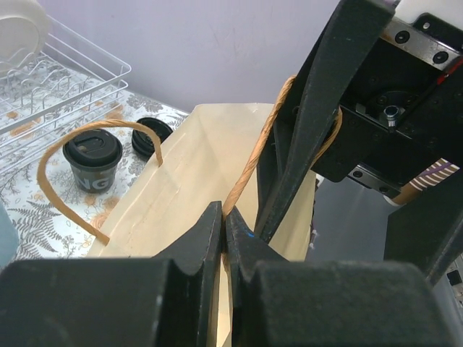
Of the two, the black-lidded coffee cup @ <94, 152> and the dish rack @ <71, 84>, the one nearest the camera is the black-lidded coffee cup.
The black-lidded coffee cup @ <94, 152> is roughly 3.3 inches across.
